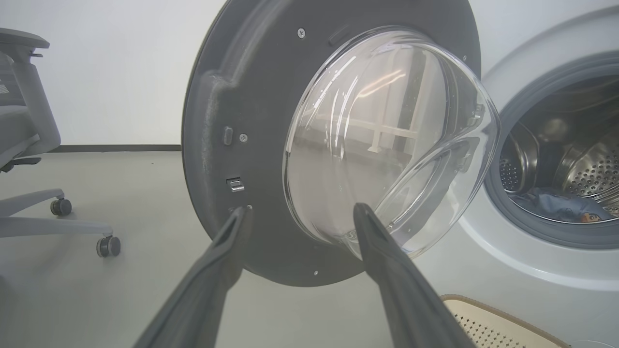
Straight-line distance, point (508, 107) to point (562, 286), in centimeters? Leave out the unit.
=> 37.4
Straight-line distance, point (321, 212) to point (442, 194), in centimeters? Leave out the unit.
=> 21.2
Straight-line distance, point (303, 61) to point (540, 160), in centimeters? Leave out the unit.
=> 83.2
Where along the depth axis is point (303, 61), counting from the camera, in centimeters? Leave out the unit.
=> 21.6
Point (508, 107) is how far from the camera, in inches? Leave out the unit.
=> 16.5
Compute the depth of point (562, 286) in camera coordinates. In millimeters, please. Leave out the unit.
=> 442
